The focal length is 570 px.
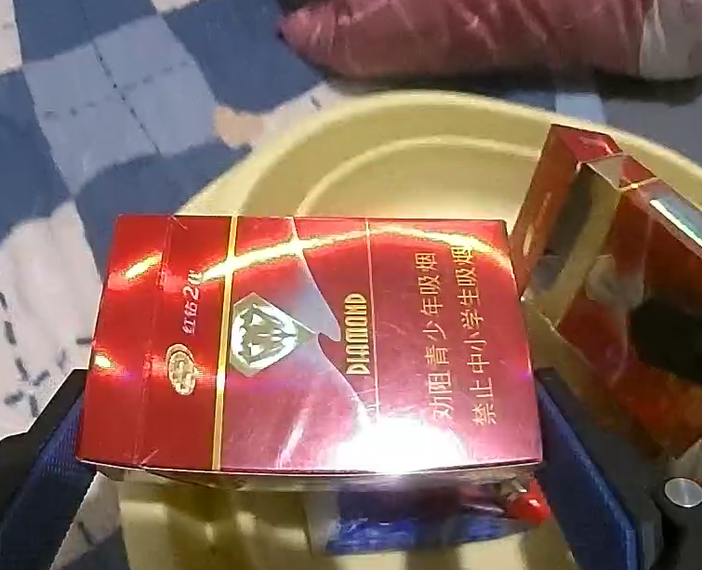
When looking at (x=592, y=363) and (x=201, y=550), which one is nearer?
(x=201, y=550)

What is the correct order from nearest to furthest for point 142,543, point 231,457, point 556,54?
point 231,457, point 142,543, point 556,54

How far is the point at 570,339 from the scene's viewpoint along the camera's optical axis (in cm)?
16.9

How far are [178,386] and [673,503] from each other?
8.4cm

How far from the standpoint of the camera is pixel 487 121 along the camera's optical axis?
240 mm

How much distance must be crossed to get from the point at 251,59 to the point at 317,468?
0.273 meters

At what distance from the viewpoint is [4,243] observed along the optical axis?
0.204m

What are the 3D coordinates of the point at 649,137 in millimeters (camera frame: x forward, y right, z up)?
(319, 190, 88)

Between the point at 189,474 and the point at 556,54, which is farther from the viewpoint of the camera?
the point at 556,54

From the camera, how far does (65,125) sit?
252mm

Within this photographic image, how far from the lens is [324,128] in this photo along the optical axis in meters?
0.219

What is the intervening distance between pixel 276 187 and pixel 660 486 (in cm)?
15.9

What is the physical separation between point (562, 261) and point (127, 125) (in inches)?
8.21

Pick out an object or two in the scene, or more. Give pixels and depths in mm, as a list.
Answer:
- red Diamond cigarette pack [311,342]: 105 mm

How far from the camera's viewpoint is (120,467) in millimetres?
91

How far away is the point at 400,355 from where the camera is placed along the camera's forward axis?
0.105m

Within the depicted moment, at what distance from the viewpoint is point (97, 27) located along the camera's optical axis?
1.024 feet

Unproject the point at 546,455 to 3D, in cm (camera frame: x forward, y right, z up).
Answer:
(9.8, 3.6, -3.2)
